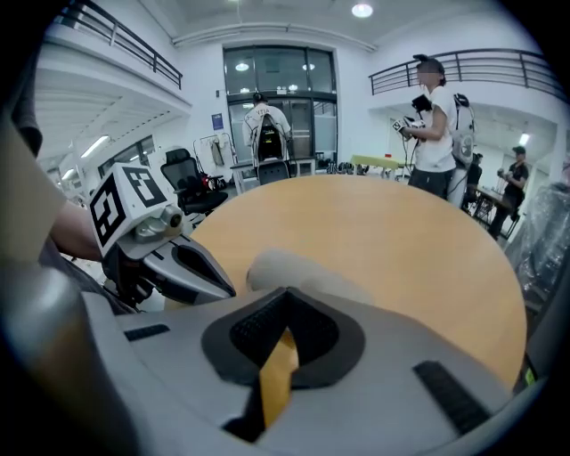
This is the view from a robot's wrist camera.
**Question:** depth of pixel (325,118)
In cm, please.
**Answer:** around 373.5 centimetres

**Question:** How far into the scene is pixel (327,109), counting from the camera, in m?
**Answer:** around 3.612 metres

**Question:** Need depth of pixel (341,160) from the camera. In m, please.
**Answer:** around 4.125 metres

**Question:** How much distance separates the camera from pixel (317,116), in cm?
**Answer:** around 367.8 centimetres

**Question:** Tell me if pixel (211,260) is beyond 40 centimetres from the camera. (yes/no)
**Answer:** no

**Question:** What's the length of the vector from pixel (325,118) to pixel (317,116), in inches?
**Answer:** around 11.5 inches

